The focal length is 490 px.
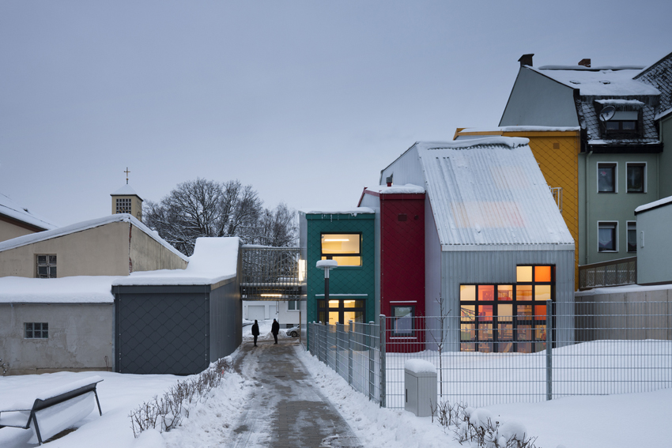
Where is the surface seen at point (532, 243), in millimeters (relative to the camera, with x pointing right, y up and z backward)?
(7654, -770, -19156)

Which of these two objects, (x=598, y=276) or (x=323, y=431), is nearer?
(x=323, y=431)

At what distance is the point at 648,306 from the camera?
10.8m

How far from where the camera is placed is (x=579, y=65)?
3045 cm

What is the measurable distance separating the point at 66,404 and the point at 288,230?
54951mm

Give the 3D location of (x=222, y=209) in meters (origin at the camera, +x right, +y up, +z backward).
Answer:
(-10.94, 1.37, -47.44)

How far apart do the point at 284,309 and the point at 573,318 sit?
23423 millimetres

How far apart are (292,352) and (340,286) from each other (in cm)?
420

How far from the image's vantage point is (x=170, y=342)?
14.1 metres

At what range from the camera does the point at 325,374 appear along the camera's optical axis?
14.3 m

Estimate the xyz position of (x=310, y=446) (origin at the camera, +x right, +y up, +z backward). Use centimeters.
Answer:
(-39, -338, -749)

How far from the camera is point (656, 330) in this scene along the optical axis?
31.0 feet

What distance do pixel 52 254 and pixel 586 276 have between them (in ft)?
68.1

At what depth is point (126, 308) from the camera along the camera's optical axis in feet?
46.2

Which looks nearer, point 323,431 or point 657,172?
point 323,431

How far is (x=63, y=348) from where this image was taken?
13.9 meters

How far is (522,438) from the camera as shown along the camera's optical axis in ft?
18.9

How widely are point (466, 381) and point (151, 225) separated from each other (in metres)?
43.5

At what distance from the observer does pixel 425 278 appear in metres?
21.2

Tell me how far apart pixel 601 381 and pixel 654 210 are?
434 inches

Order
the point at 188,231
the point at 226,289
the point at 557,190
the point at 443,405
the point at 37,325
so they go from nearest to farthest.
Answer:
the point at 443,405 → the point at 37,325 → the point at 226,289 → the point at 557,190 → the point at 188,231

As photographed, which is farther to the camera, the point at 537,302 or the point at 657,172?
the point at 657,172

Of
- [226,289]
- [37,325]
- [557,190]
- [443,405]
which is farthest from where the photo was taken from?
[557,190]
